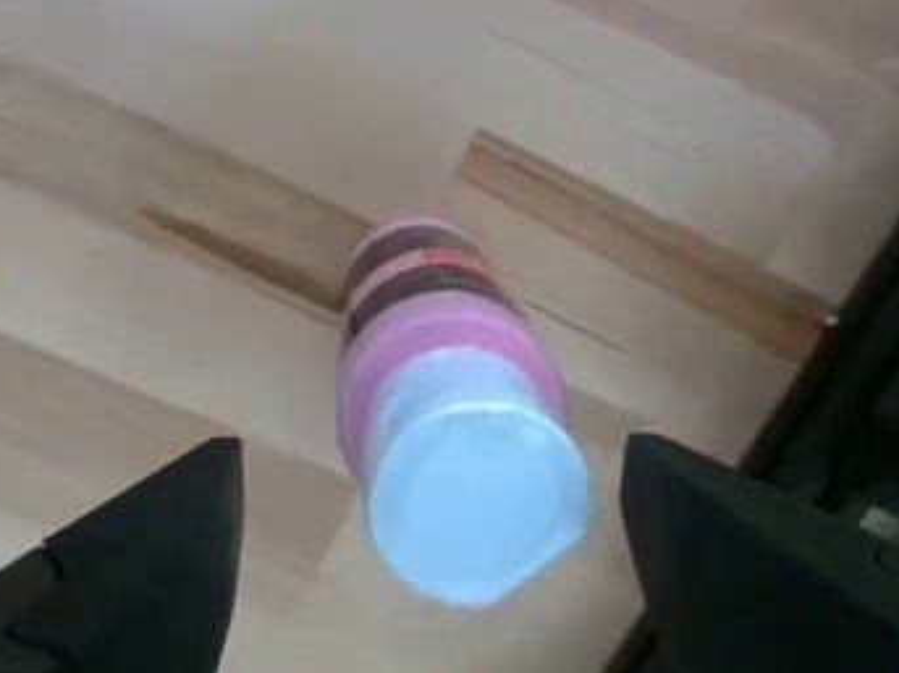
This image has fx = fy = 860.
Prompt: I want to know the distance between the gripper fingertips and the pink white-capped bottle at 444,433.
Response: 1.5 cm

